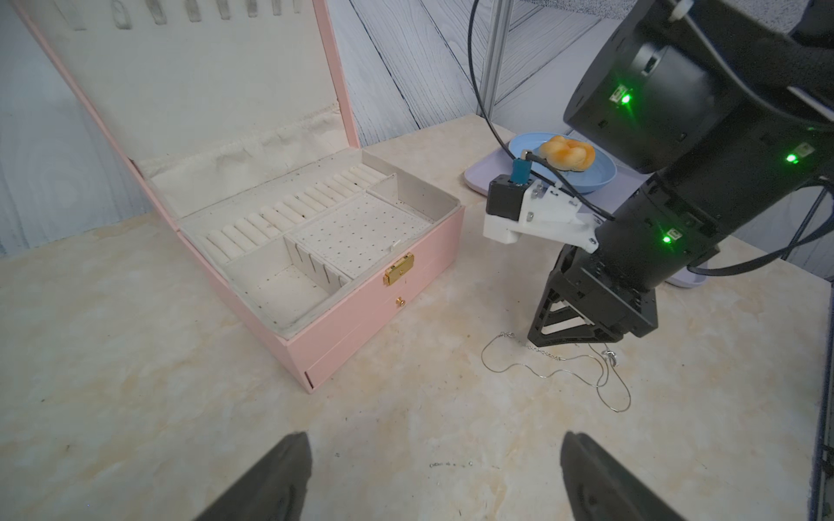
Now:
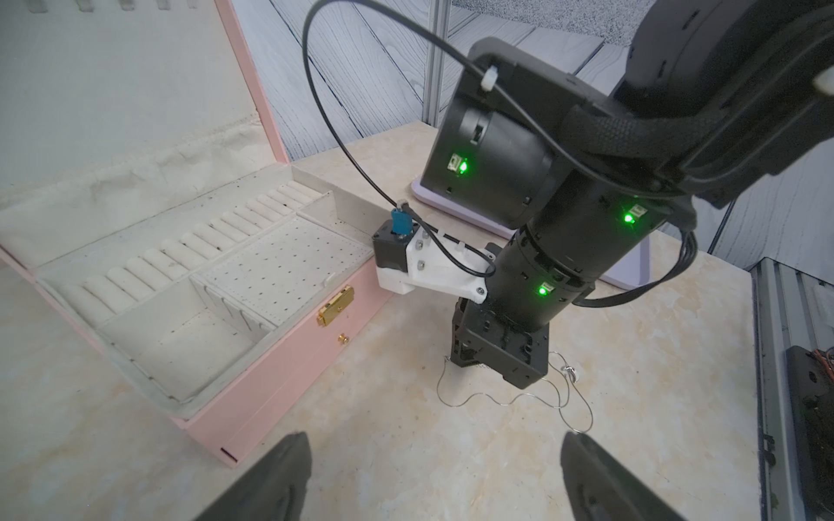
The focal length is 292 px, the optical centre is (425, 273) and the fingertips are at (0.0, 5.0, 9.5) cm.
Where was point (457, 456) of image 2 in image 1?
[496, 413]
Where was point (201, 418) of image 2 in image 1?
[297, 340]
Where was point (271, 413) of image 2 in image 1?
[341, 353]
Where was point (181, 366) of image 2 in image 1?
[276, 306]
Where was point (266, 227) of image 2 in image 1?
[341, 201]
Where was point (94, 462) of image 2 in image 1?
[209, 373]
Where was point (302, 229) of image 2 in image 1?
[370, 204]
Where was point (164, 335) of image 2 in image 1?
[262, 282]
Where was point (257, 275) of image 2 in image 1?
[335, 238]
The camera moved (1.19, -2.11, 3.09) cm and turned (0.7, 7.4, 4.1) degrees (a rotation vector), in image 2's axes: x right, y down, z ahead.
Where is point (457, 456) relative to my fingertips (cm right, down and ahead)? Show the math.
In image 1: (496, 413)
Lens distortion: small
Without the rotation = (496, 413) rotated by (-0.7, -7.4, -4.1) degrees = (467, 410)
Parallax in y = 410 - 456 = -46 px
Pixels from centre = 410 - 273 = 137 px
Depth = (focal length × move down - pixels from centre × move ahead) / parallax = (292 × (-2.11) - 137 × 3.09) / (-46) = (-616.12 - 423.33) / (-46) = -1039.45 / (-46) = 22.6 cm
Right of the camera ≈ 2.5 cm
Down from the camera ≈ 13.3 cm
From the fingertips = (right, down, depth) - fingertips = (2.5, 13.3, 22.6) - (0.0, 5.0, 9.5) = (2.5, 8.3, 13.1) cm
If I closed now, would that point be between the fingertips? no
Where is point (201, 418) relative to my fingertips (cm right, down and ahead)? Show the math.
In image 1: (297, 340)
Lens distortion: small
Without the rotation = (297, 340) rotated by (-0.7, -7.4, -4.1) degrees = (254, 360)
Parallax in y = 360 - 418 = -58 px
Pixels from centre = 360 - 273 = 87 px
Depth = (focal length × move down - pixels from centre × move ahead) / parallax = (292 × (-2.11) - 87 × 3.09) / (-58) = (-616.12 - 268.83) / (-58) = -884.95 / (-58) = 15.3 cm
Right of the camera ≈ -11.8 cm
Down from the camera ≈ 7.1 cm
From the fingertips = (right, down, depth) - fingertips = (-11.8, 7.1, 15.3) - (0.0, 5.0, 9.5) = (-11.8, 2.1, 5.8) cm
If I closed now, would that point be between the fingertips? no
